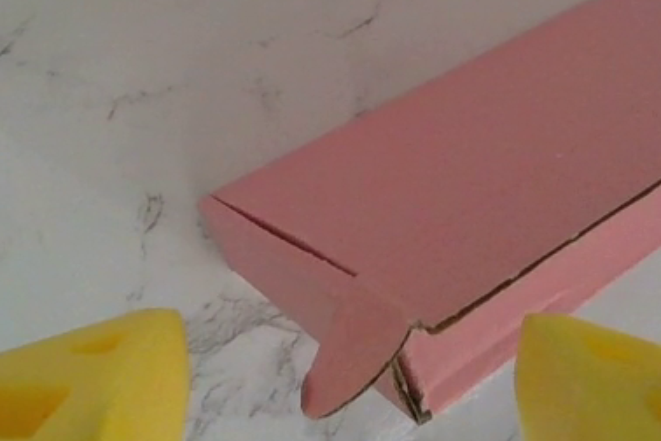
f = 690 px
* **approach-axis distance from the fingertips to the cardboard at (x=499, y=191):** 2.2 inches.
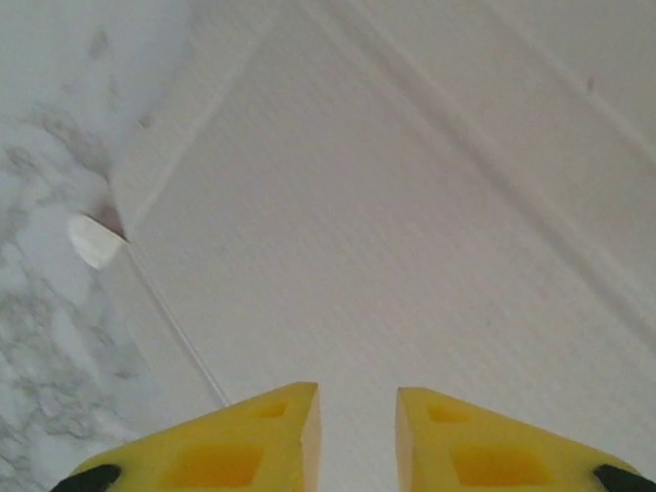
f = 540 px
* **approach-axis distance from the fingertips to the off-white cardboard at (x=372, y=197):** 3.2 inches.
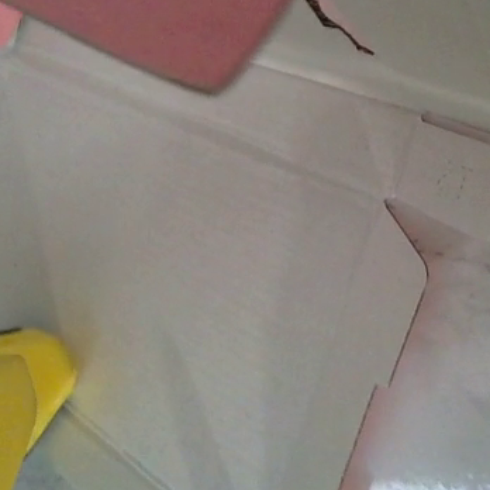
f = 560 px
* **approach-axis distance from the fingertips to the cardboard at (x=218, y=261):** 3.6 inches.
